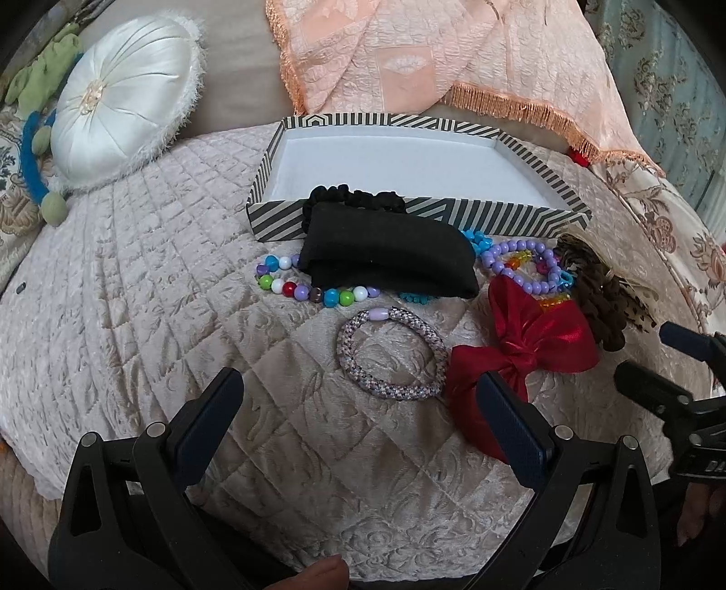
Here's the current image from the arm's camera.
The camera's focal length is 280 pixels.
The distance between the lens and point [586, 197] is 12 inches.
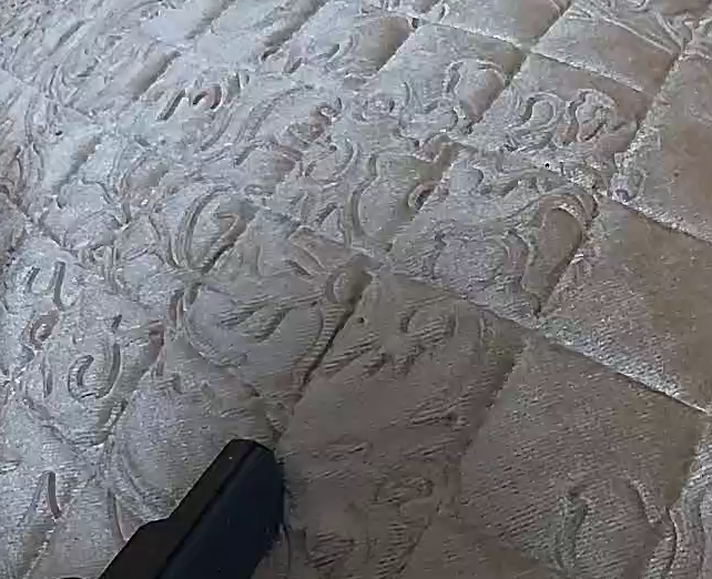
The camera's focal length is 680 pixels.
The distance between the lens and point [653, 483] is 4 inches.
